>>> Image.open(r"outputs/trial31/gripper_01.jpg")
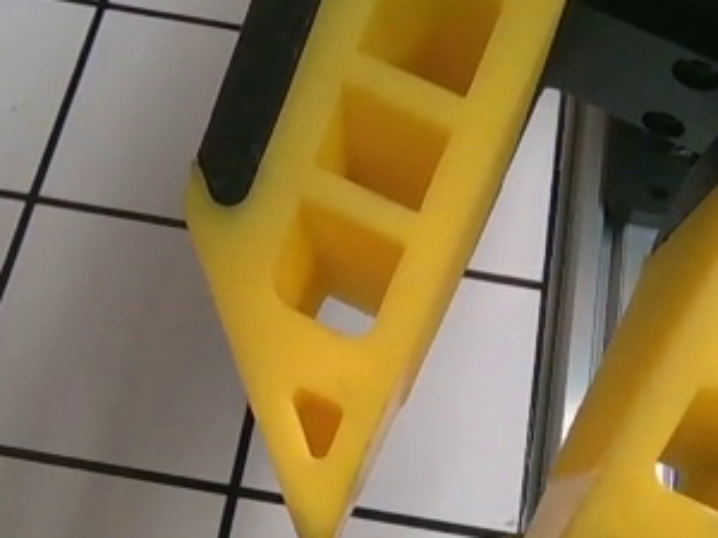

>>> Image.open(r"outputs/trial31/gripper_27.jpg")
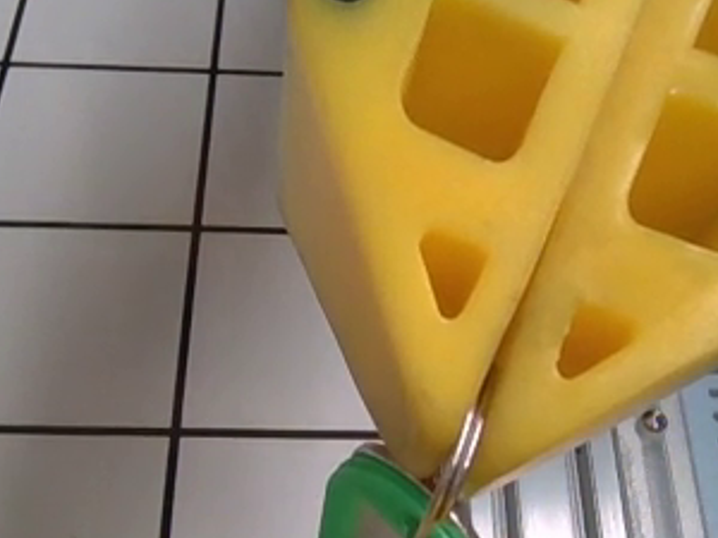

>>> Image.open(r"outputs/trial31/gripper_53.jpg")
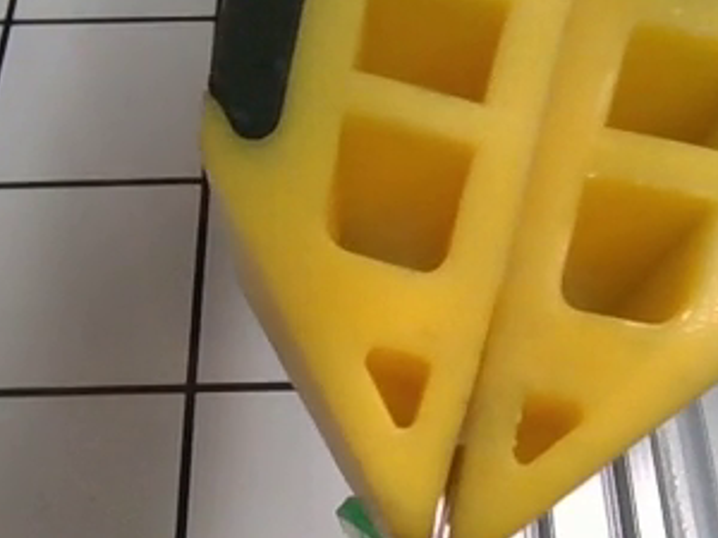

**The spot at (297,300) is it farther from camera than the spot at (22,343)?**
No.

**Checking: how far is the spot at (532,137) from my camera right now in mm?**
73

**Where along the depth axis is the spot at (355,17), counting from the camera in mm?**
74

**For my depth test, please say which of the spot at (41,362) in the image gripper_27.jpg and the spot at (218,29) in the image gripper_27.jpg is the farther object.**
spot at (218,29) in the image gripper_27.jpg

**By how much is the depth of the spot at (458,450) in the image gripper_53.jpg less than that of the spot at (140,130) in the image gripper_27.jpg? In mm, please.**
374

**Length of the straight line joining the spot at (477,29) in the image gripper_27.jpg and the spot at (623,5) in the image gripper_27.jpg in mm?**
11

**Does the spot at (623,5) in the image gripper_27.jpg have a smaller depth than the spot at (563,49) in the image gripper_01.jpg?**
Yes.

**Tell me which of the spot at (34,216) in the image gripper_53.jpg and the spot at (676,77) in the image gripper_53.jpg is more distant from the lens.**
spot at (34,216) in the image gripper_53.jpg

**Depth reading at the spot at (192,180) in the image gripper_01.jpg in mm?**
90

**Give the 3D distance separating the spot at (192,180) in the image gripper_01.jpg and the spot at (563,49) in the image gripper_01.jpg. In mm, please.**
66

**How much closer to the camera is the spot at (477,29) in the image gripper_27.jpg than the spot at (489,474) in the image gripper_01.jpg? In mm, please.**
250

